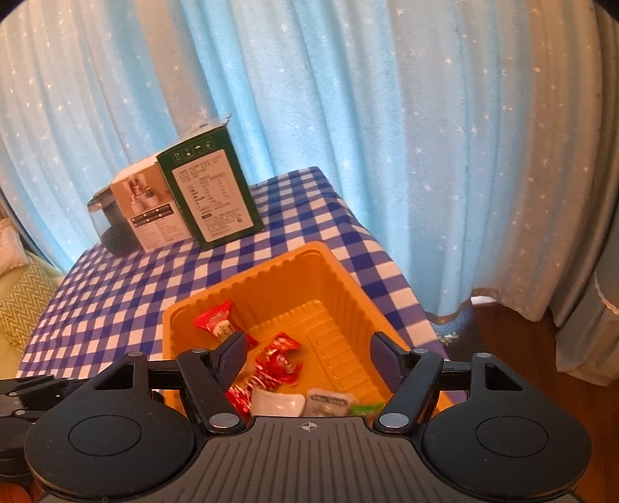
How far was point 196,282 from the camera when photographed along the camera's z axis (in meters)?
0.45

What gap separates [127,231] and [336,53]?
67.6 centimetres

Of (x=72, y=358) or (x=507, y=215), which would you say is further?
(x=507, y=215)

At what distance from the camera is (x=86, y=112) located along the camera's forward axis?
640 millimetres

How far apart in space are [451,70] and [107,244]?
93.7 cm

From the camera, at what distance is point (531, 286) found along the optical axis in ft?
2.96

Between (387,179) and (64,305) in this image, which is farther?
(387,179)

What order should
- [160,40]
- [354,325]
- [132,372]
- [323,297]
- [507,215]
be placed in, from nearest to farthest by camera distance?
[132,372]
[354,325]
[323,297]
[160,40]
[507,215]

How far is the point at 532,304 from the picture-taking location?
3.053ft

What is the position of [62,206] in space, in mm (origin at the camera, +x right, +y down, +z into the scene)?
(-1100, -274, 931)

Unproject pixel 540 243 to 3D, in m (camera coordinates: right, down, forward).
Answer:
(0.835, -0.086, 0.795)

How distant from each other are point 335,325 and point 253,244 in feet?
0.77

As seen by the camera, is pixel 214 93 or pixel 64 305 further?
pixel 214 93

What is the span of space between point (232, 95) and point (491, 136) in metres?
0.72

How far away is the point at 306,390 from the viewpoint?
0.28m

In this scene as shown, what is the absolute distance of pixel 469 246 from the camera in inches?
34.32

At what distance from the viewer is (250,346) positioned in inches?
13.16

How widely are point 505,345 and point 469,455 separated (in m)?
1.23

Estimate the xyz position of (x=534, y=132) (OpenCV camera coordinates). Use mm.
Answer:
(679, -406, 601)

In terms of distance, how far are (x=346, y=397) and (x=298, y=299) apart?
15.1 cm

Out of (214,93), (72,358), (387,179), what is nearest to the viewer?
(72,358)

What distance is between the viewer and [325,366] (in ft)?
0.96

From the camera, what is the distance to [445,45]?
47.0 cm
